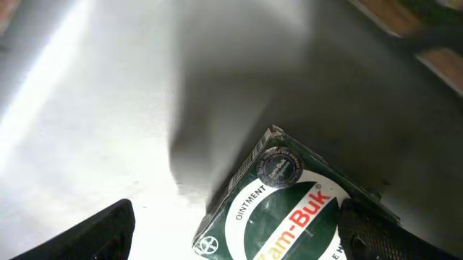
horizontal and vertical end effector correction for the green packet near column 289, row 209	0.023 metres right, 0.004 metres up
